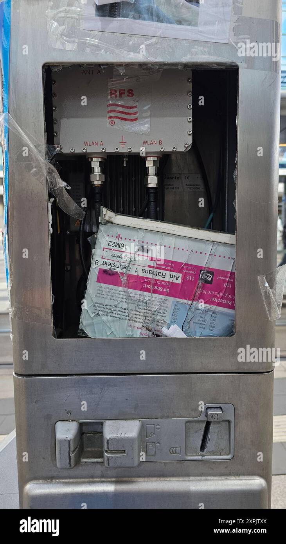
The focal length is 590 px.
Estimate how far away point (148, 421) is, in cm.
86.0
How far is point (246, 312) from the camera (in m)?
0.84
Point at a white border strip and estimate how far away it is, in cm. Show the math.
Pixel: (166, 228)
Endpoints: (101, 215), (235, 241)
Size in the image = sqrt((235 - 101)**2 + (241 - 215)**2) = 136 px
Physical size ~ 20.3 cm
Depth = focal length * physical size / size in the image = 590 * 20.3 / 136 = 88.1 cm
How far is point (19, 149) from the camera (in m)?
0.83
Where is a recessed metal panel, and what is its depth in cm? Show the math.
Pixel: (122, 109)
Endpoints: (54, 108), (191, 111)
Size in the image = sqrt((191 - 54)**2 + (111 - 108)**2) = 137 px
Physical size ~ 20.2 cm
Depth = focal length * physical size / size in the image = 590 * 20.2 / 137 = 87.0 cm
